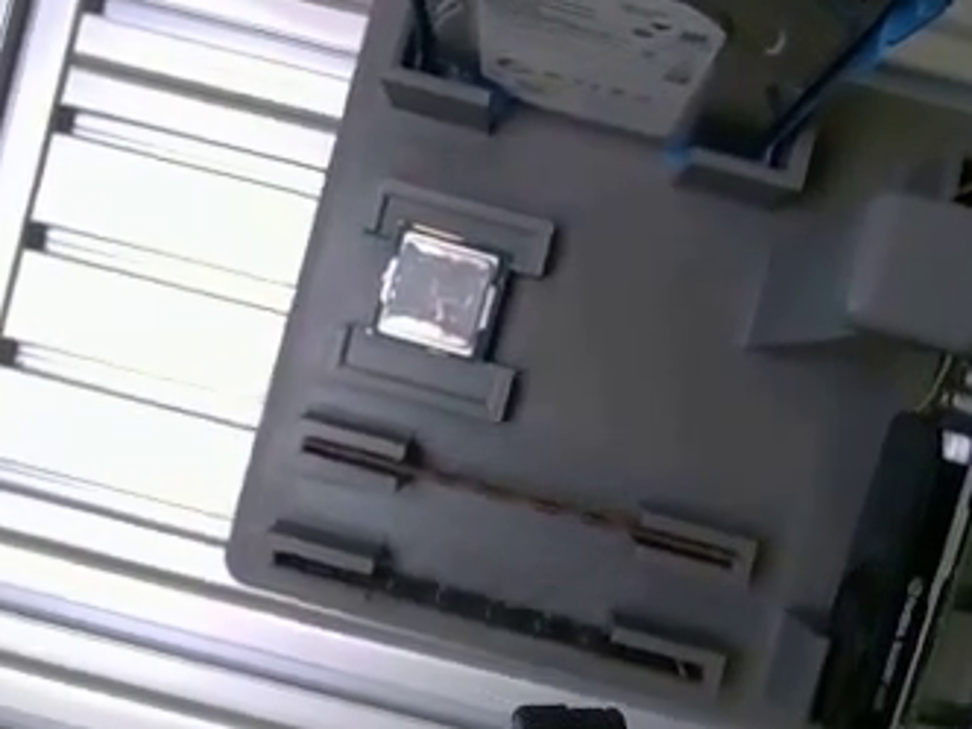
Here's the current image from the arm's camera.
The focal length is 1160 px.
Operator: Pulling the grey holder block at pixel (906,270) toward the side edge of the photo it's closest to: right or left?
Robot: right
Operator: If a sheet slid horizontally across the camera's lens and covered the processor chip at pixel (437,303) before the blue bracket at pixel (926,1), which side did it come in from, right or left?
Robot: left
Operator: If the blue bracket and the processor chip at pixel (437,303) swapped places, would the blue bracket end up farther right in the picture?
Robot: no
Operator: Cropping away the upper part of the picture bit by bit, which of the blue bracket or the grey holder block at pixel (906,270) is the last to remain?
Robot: the grey holder block
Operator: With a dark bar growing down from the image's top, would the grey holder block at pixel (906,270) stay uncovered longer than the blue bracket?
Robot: yes
